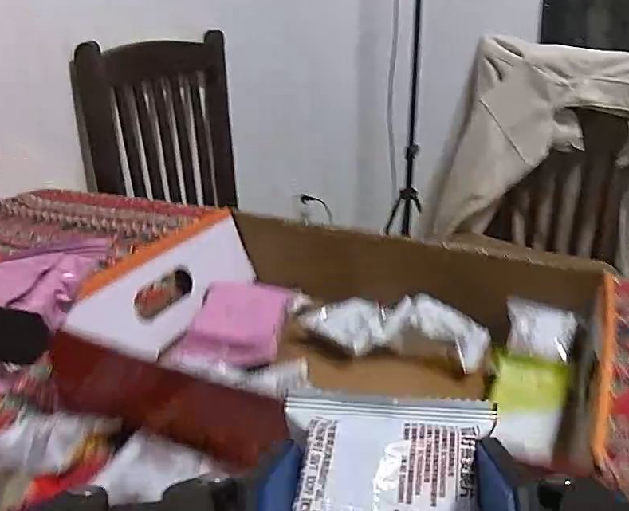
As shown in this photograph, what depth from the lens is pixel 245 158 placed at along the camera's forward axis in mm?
1456

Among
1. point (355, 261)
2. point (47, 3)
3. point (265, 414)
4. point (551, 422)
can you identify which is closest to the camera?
point (265, 414)

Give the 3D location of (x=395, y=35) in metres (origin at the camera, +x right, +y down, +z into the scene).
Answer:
(0.246, -0.715, 1.815)

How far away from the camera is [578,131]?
43.41 inches

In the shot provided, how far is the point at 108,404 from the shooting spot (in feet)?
1.104

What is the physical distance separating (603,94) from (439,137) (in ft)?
2.497

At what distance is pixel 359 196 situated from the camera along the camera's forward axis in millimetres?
2067

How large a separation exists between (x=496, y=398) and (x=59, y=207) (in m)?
0.680

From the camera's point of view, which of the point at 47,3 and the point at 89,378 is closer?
the point at 89,378

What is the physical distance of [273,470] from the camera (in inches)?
4.30

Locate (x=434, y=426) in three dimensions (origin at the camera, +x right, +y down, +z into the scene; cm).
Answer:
(2.7, 4.0, 13.2)

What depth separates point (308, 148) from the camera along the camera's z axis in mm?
1746

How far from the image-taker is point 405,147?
187.6 centimetres

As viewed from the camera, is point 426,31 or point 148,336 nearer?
point 148,336

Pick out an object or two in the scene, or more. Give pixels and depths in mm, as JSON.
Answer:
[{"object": "white packet", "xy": [386, 503], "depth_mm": 117}]

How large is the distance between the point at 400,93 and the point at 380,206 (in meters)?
0.414

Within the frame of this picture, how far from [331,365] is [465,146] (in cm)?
90.1

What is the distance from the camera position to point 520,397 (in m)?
0.334
